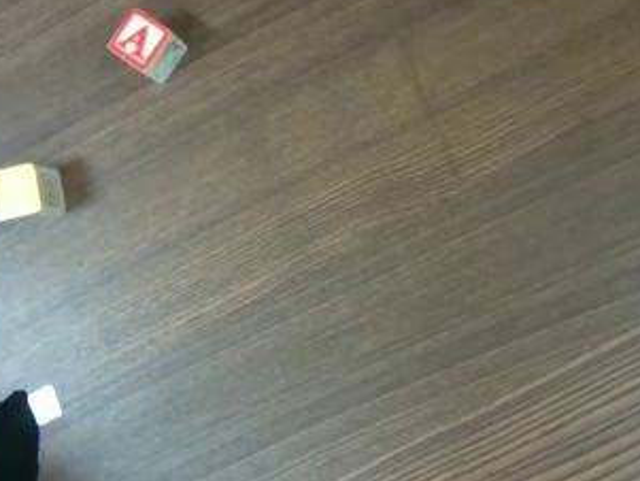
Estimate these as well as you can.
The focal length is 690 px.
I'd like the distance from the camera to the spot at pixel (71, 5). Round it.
46 cm
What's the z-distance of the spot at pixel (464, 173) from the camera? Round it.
41 cm
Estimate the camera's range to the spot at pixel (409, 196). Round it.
42 cm
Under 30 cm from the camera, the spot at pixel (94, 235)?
No
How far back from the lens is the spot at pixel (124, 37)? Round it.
42 cm
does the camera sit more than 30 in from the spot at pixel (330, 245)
No
